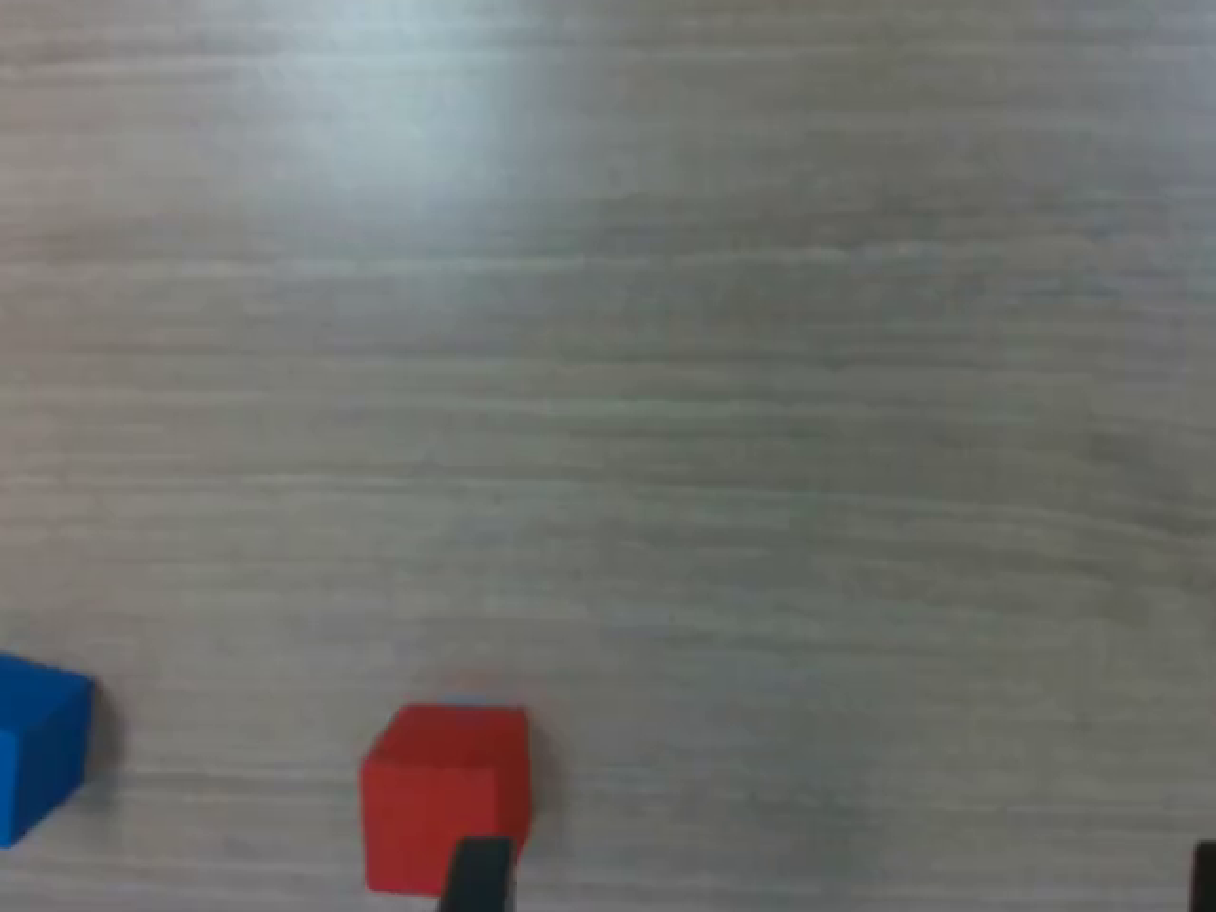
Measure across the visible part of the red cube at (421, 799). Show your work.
Actual span: about 3.4 cm
Edge pixels: (361, 799), (531, 799)
Apparent span = 531 - 361 = 170 px
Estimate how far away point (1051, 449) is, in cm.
20.7
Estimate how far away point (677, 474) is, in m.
0.216
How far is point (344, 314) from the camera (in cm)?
21.9
